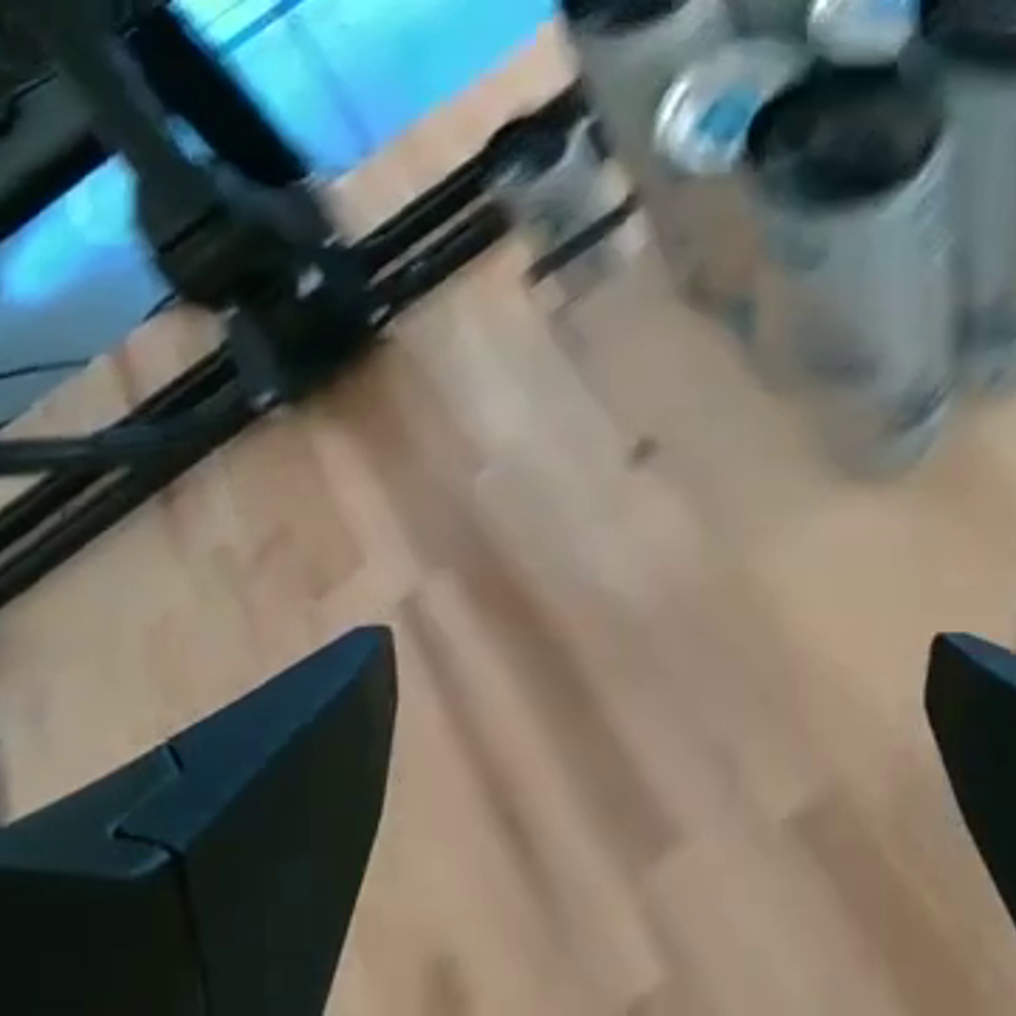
- Which side of the image, right or left, is nearer to the lid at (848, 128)?
= right
- Which side border of the image, right or left, has more space between it and the lid?
= left
